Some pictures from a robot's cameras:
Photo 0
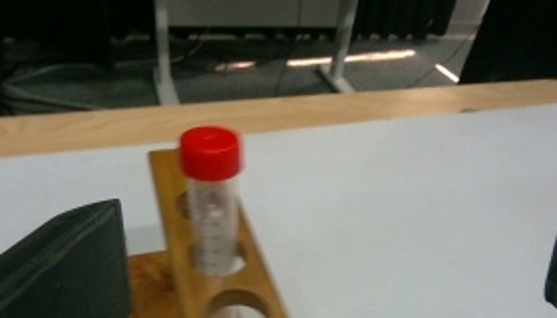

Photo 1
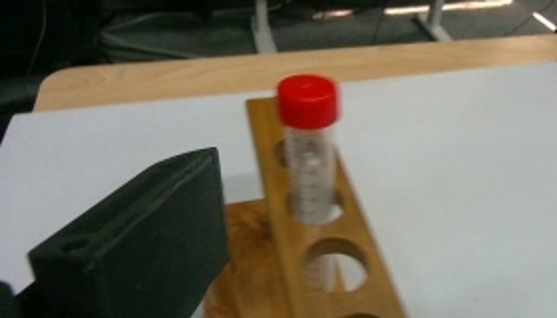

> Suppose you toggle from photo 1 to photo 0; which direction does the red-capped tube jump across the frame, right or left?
Left.
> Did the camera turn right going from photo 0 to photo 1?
No.
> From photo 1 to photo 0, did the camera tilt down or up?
Up.
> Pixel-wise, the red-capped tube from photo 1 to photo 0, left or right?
Left.
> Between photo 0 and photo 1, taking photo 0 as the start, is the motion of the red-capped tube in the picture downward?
No.
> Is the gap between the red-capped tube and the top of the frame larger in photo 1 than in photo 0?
No.
